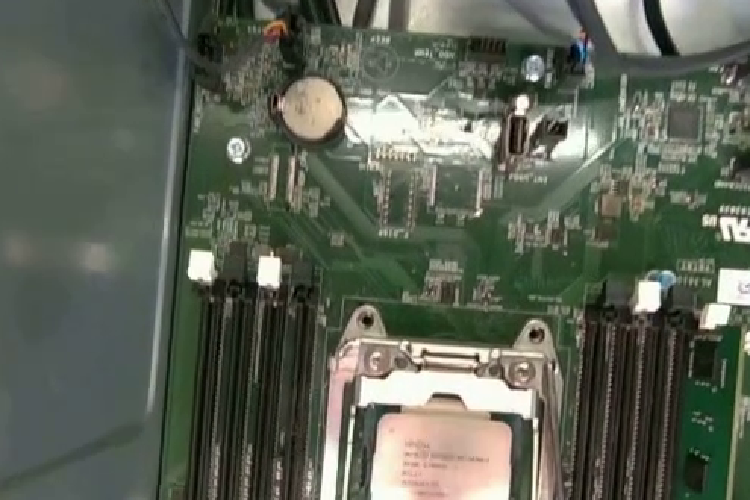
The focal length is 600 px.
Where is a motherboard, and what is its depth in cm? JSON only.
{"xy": [420, 209], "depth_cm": 19.7}
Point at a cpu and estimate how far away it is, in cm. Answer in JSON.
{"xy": [440, 476], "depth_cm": 18.9}
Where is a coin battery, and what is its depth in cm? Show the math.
Location: (309, 105)
Endpoints: (292, 82), (332, 143)
Apparent size = √((332 - 292)² + (143 - 82)²) = 73 px
Real size ≈ 2.3 cm
Distance = focal length · real size / apparent size = 600 · 2.3 / 73 = 18.9 cm
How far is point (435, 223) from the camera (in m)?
0.197
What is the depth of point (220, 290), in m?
0.188
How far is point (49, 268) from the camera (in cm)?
12.8
